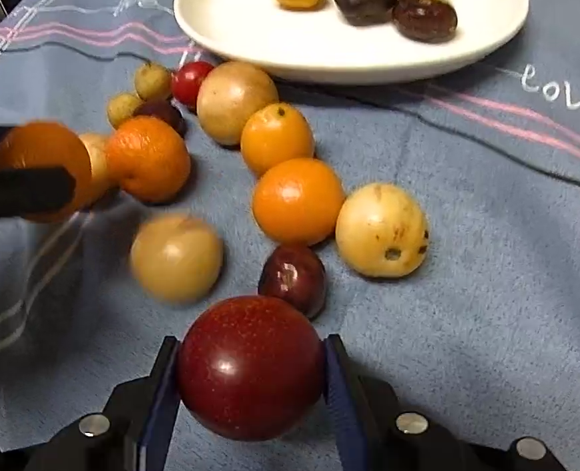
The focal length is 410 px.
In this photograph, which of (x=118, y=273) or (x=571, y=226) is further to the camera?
(x=118, y=273)

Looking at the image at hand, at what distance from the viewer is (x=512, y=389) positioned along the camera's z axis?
0.137 m

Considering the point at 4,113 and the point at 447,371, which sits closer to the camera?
the point at 447,371

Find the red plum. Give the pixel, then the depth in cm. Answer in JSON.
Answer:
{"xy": [251, 366], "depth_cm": 9.7}

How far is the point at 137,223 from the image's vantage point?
20.7cm

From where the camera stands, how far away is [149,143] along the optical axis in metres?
0.187

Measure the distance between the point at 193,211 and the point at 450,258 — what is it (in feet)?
0.416

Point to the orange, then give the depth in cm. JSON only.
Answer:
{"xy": [45, 144], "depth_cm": 13.7}

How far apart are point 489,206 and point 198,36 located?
7.42 inches

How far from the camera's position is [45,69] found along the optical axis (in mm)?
306

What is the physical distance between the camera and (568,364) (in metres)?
0.135

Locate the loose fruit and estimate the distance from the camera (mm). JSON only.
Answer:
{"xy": [298, 201], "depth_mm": 164}

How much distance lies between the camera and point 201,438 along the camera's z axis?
0.148 meters

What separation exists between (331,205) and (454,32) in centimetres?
16.5

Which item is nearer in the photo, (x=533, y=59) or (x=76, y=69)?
(x=533, y=59)

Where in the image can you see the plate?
(481, 41)

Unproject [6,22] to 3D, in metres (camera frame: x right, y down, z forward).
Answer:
(-0.363, -0.285, 0.388)

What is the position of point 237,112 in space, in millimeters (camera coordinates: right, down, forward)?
(-26, -63, 201)

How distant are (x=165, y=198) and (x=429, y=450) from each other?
0.580ft

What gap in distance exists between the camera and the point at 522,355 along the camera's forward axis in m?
0.142

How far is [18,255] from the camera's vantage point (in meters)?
0.207
